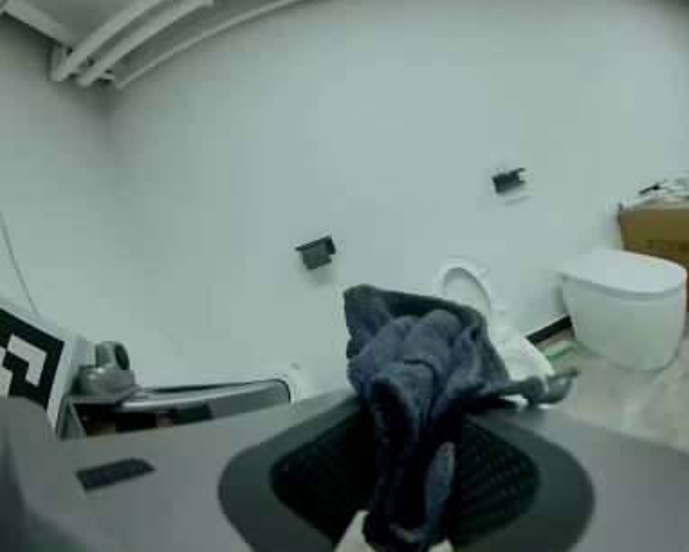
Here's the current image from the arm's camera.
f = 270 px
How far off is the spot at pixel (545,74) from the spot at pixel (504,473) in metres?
2.07 m.
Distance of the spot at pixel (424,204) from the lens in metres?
1.39 m.
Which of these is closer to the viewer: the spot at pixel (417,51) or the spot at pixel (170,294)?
The spot at pixel (417,51).
